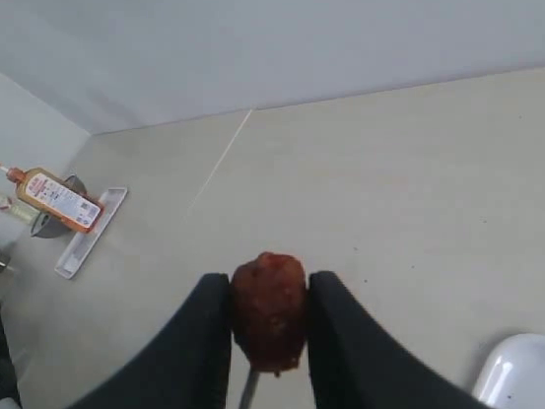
Q1. How far apart, point to point, are the surface at (x=318, y=244) and the surface at (x=402, y=338), in millimetres? No need to be exact. Leave out the unit.
A1. 173

Q2. what is distance of the surface at (x=17, y=17) to the camera
Use millimetres. No need to be exact. Leave out the unit.
A2. 1179

Q3. Estimate the distance between the camera and the surface at (x=133, y=162). Use millimetres. No need to be exact. Leave out the unit.
A3. 1354

Q4. need distance the surface at (x=283, y=94) to the surface at (x=17, y=17)
Use millimetres. No need to be exact. Leave out the unit.
A4. 793

Q5. depth from camera for the surface at (x=283, y=94)
Use millimetres. No need to be exact. Leave out the unit.
A5. 821

Q6. What's the camera's distance to the surface at (x=98, y=69), in millimetres? No need to be exact. Leave out the unit.
A6. 1221

